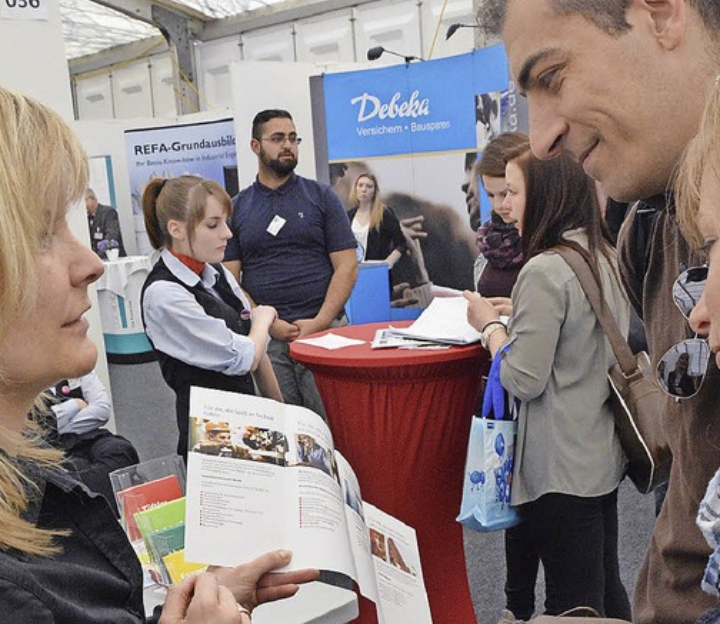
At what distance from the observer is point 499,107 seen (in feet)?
15.1

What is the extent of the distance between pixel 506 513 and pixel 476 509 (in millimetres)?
127

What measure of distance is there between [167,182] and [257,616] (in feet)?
6.45

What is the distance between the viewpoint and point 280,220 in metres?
3.80

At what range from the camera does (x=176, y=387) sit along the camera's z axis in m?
2.81

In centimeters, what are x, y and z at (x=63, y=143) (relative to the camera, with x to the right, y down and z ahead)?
(-32, -18, 86)

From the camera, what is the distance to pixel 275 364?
359cm

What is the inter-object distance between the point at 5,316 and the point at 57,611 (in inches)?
11.5

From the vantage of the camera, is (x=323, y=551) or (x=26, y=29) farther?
(x=26, y=29)

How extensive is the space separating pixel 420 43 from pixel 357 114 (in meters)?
2.33

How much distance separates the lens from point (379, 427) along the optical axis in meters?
2.15

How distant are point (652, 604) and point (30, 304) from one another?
32.4 inches

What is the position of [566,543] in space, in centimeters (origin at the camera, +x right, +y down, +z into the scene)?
(57, 64, 215)

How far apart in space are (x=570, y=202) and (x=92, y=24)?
901 centimetres

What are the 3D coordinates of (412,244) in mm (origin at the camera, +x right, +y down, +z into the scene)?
(351, -452, 5290)

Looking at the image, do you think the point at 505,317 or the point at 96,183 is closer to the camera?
the point at 505,317

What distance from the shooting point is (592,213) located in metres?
2.11

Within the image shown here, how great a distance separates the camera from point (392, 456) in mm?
2176

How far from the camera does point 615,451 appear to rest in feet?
6.92

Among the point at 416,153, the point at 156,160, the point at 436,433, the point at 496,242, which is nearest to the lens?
the point at 436,433

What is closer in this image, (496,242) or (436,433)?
(436,433)

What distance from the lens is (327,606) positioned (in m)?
1.43

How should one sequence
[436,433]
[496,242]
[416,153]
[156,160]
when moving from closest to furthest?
1. [436,433]
2. [496,242]
3. [416,153]
4. [156,160]
